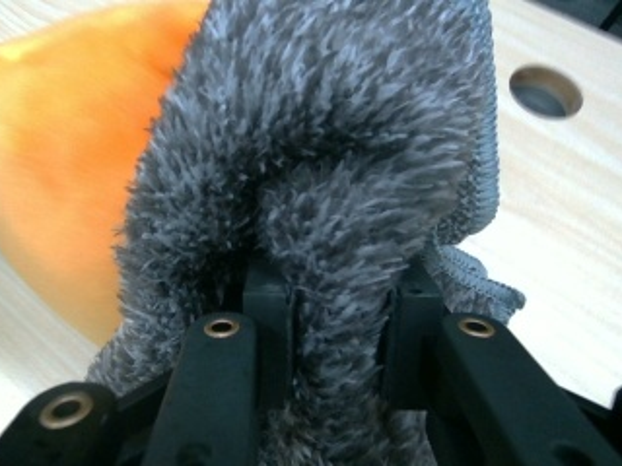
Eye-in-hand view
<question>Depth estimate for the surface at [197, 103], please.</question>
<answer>71 millimetres</answer>
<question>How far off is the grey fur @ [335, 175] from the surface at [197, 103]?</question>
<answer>27 millimetres</answer>
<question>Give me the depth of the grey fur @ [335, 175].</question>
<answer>74 millimetres</answer>
